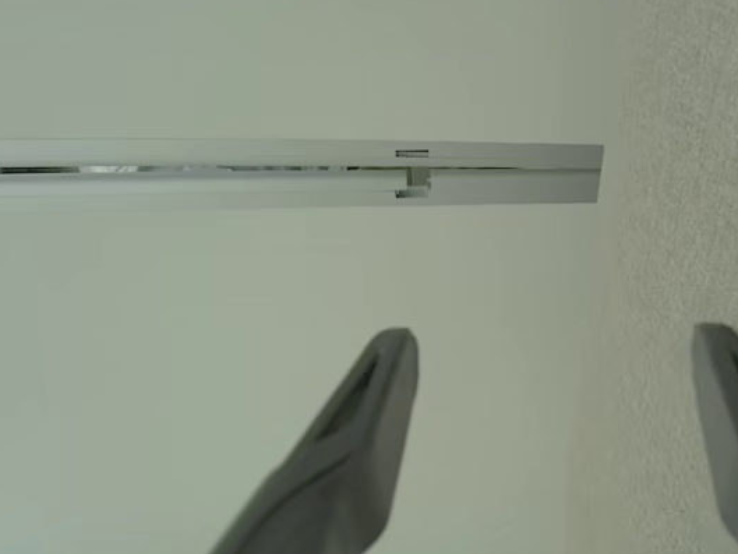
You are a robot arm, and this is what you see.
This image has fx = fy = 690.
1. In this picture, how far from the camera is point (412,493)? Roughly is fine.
104 cm.
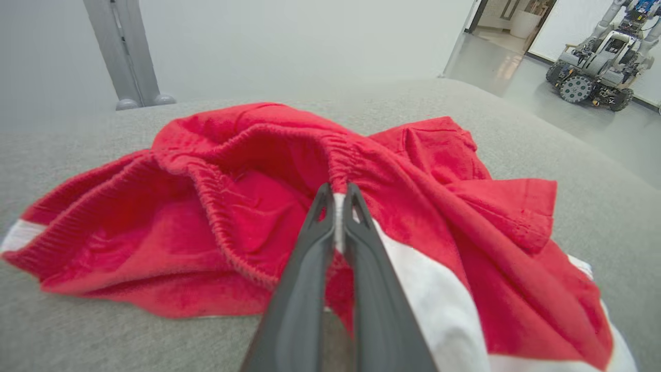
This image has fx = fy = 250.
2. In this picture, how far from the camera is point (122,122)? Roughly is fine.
22 cm.
